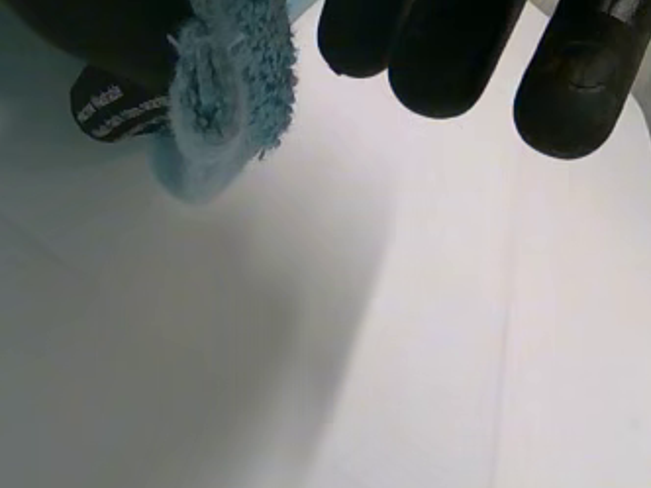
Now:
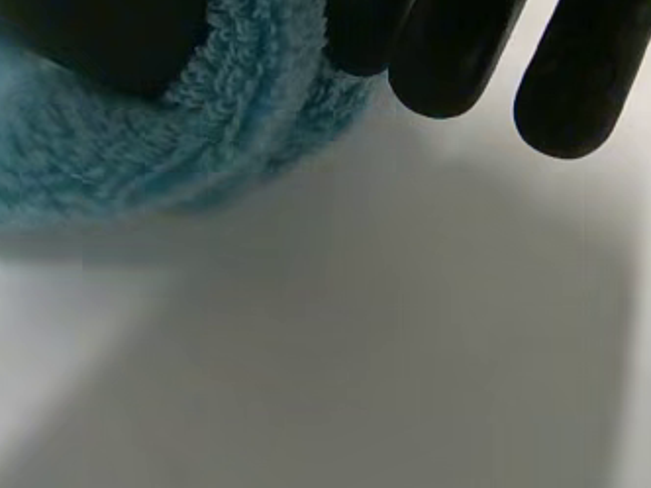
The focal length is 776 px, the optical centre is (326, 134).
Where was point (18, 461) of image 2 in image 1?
out of view
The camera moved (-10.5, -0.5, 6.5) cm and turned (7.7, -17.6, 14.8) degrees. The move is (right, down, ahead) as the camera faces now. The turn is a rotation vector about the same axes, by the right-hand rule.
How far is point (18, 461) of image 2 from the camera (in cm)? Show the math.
Same point in image 1: out of view, so can't triangulate
Estimated depth ≈ 22.9 cm
